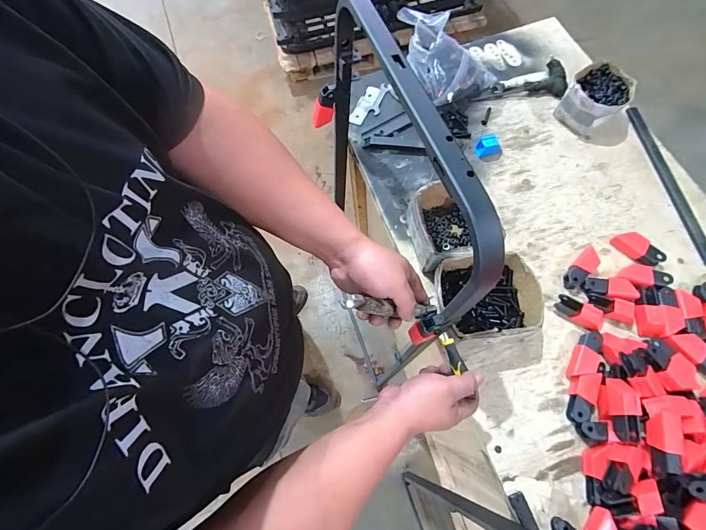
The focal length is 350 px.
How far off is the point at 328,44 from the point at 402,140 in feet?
4.549

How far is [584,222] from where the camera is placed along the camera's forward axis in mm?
715

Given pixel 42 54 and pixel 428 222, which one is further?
pixel 428 222

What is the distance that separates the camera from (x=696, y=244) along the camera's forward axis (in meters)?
0.692

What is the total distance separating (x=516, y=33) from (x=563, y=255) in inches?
25.09

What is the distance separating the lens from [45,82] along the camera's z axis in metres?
0.187

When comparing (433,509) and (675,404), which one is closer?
(675,404)

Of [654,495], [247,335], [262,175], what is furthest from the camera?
[654,495]

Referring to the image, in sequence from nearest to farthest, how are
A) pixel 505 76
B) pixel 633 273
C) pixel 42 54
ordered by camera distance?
1. pixel 42 54
2. pixel 633 273
3. pixel 505 76

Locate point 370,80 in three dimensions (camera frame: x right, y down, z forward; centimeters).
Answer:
(4.2, -45.2, 86.6)

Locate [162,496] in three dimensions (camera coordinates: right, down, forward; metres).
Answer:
(-0.112, 0.135, 0.207)

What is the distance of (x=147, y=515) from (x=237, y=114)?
0.341 metres

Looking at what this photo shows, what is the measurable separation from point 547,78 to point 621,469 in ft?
2.627

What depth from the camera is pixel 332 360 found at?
4.553 ft

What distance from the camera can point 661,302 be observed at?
0.624m

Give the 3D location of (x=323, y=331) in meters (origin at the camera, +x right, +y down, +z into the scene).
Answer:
(-0.120, 0.268, 1.431)

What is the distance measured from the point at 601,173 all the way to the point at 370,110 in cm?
52.3

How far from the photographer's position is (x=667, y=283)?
64.2 cm

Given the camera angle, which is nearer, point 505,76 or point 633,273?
point 633,273

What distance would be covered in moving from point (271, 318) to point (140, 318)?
0.123 metres

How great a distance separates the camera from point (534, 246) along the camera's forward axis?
0.698 m

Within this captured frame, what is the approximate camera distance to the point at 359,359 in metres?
1.379

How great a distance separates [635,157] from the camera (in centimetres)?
76.8
